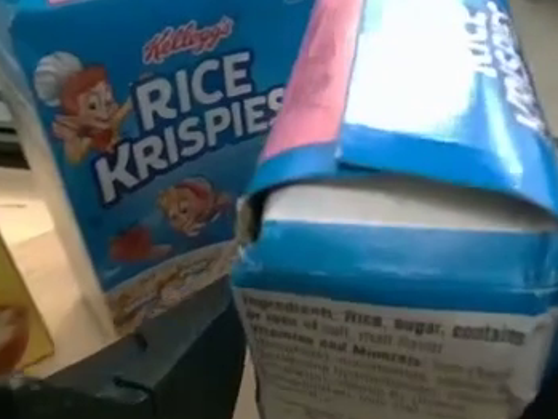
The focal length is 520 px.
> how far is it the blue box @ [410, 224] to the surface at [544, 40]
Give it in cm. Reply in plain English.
About 262.0 cm, straight-line.
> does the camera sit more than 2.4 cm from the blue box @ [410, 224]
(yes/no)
yes
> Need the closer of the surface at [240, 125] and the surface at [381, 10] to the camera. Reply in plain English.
The surface at [381, 10] is nearer.
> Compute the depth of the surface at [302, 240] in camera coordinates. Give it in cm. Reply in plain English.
5.9 cm, roughly.
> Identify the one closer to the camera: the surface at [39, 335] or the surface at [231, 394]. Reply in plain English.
Closer: the surface at [231, 394]
